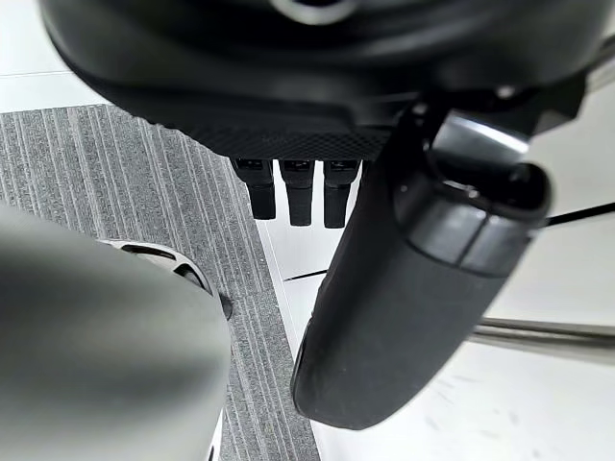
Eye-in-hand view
Looking through the camera, pixel <194, 400> is about 4.3 inches away.
When pixel <102, 319> and pixel <227, 79> are compared by distance to the camera, the closer is pixel <227, 79>.
Relative to the camera, pixel <104, 185> sits at a depth of 21.1 inches.
